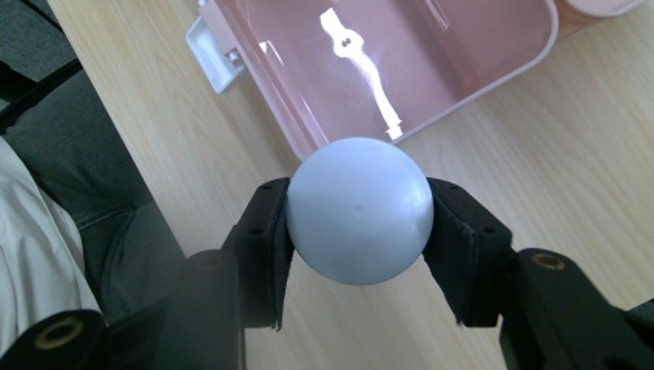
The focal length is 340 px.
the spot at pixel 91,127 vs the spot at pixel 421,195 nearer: the spot at pixel 421,195
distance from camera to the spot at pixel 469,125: 0.300 m
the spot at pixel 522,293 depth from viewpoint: 0.066 m
